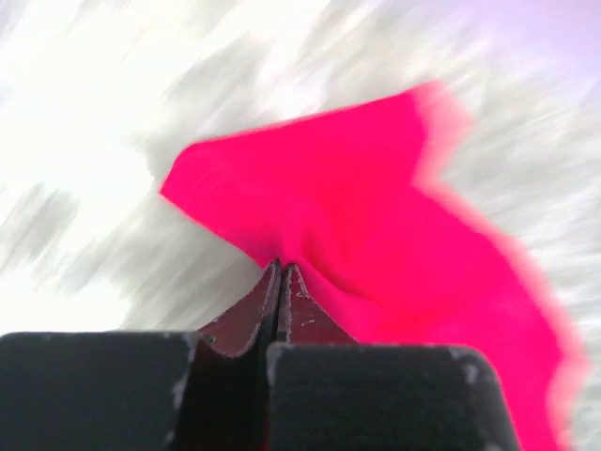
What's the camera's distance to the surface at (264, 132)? The camera is 18.6 cm from the surface at (264, 132).
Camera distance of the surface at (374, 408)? 3.0 cm, roughly.
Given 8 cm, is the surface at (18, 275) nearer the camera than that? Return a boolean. False
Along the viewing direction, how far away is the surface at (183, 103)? 17.3 cm.
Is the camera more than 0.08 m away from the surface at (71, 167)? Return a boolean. True
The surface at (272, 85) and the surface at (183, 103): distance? Around 4.5 cm.
